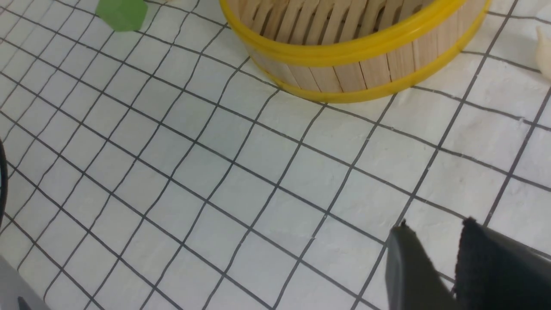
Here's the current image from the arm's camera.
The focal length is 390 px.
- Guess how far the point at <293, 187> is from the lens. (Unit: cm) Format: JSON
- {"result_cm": 31}
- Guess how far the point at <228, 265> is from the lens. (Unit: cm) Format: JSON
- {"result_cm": 30}
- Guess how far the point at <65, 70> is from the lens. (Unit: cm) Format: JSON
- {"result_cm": 47}
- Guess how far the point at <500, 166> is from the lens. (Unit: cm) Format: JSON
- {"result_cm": 26}
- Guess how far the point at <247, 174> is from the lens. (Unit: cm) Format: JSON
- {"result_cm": 32}
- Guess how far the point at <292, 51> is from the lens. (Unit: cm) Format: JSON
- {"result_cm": 27}
